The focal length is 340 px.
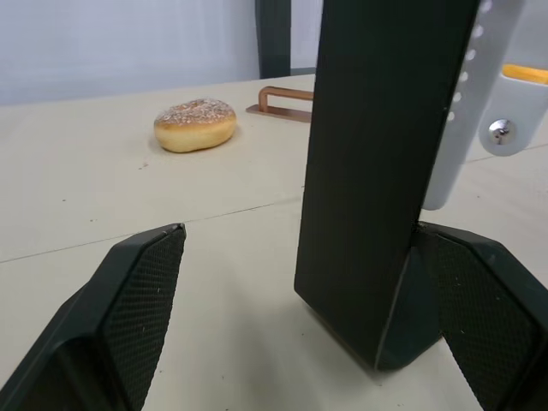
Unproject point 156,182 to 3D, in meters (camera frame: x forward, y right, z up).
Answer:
(0.295, -0.102, 0.019)

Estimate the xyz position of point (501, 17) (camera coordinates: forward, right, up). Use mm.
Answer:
(84, 57, 47)

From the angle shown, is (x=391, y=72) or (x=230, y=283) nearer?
(x=391, y=72)

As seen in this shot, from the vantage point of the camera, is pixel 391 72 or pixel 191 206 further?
pixel 191 206

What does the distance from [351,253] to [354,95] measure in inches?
1.98

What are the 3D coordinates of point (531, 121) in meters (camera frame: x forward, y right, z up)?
(0.109, 0.084, 0.027)

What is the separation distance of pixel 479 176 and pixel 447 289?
25.3 centimetres

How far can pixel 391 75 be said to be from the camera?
0.089 metres

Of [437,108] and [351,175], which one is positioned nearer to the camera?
[437,108]

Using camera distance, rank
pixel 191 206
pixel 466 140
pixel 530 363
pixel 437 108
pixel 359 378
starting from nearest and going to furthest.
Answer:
pixel 530 363
pixel 437 108
pixel 466 140
pixel 359 378
pixel 191 206

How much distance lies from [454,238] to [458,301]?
1.4 centimetres

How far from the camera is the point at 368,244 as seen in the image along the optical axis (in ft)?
0.346

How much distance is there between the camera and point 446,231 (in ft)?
0.275

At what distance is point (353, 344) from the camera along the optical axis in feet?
0.436

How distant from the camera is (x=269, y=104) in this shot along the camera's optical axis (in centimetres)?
47.2

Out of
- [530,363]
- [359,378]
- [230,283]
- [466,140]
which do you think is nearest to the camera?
[530,363]

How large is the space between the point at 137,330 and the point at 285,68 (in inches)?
31.57

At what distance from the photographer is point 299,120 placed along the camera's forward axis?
16.52 inches

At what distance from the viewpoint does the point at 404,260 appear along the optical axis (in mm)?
98

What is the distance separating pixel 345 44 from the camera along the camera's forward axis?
0.322 ft

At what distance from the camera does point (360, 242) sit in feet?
0.356

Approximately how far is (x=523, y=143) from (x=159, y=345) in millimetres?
128

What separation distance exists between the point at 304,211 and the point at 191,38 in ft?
2.365
